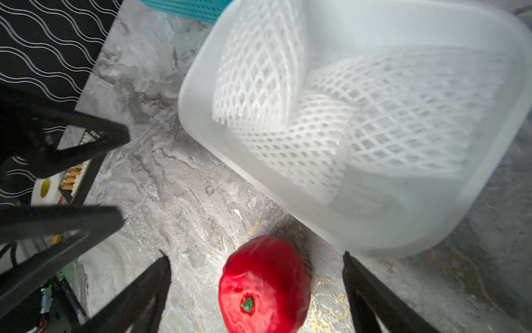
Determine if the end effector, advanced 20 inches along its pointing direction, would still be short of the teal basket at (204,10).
No
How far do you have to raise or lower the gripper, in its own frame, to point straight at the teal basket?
Up 6.0 inches
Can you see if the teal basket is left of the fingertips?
Yes
